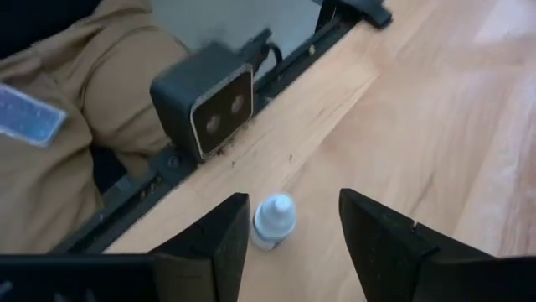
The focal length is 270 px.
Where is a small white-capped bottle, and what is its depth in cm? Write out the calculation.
Position in the image: (274, 219)
Edges: (258, 206), (287, 235)
Span in pixels = √((287 - 258)² + (235 - 206)²) = 41 px
Real span ≈ 1.7 cm
Distance = focal length × real span / span in pixels = 270 × 1.7 / 41 = 11.2 cm
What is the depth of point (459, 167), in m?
0.181
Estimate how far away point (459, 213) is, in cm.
16.4
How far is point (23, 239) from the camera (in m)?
0.306
